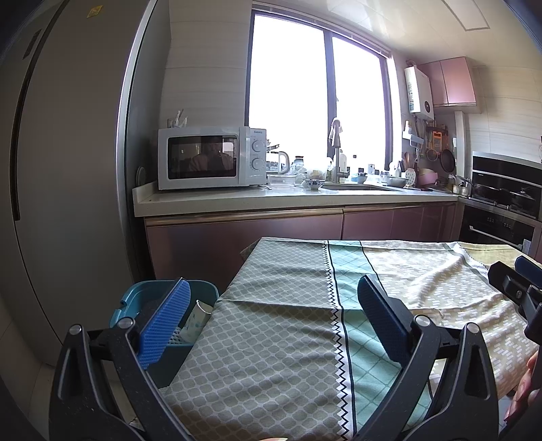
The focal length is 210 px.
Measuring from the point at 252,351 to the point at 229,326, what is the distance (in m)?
0.049

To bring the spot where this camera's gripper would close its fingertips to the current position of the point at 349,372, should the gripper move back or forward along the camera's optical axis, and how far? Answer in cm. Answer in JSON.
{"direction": "forward", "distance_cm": 2.4}

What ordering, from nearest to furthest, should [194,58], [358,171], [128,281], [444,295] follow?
[444,295], [128,281], [194,58], [358,171]

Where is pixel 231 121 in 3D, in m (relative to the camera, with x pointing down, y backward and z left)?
(-0.561, -1.090, 0.239)

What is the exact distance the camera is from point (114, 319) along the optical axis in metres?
0.241

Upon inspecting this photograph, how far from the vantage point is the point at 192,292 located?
40.1cm

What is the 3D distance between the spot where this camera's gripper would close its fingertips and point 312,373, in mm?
124

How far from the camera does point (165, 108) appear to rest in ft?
3.026

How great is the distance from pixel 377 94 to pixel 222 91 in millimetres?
1466

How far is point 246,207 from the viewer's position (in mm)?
655

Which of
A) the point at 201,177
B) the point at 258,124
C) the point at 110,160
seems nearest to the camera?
the point at 110,160

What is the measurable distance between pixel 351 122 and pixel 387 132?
482 millimetres

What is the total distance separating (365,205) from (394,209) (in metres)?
0.219

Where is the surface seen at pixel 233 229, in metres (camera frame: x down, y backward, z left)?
(0.031, -0.651, 0.127)

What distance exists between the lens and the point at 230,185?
0.800 m

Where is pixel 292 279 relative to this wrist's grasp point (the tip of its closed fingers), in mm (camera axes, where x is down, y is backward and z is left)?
(65, -208, -32)

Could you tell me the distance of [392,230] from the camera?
938 mm

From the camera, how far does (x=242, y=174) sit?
803 millimetres

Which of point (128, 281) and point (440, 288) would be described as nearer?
point (440, 288)

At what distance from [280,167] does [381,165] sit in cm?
116.3

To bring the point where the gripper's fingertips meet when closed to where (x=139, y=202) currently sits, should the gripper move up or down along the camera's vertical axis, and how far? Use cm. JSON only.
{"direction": "up", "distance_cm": 8.7}

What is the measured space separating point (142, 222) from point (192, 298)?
33.4cm

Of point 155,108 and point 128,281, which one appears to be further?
point 155,108

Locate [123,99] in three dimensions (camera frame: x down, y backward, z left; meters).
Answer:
(-0.324, -0.386, 0.406)

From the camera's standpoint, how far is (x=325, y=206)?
767 millimetres

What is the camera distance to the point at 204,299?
15.70 inches

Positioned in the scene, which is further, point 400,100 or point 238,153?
point 400,100
